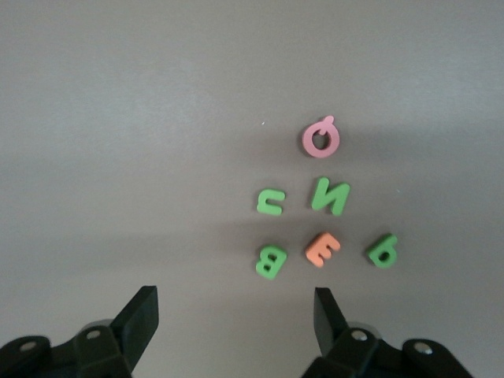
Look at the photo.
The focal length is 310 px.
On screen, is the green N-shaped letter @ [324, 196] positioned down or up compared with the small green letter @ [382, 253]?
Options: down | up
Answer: up
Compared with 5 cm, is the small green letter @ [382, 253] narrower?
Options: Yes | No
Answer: Yes
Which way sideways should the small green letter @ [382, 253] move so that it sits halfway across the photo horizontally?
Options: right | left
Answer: left
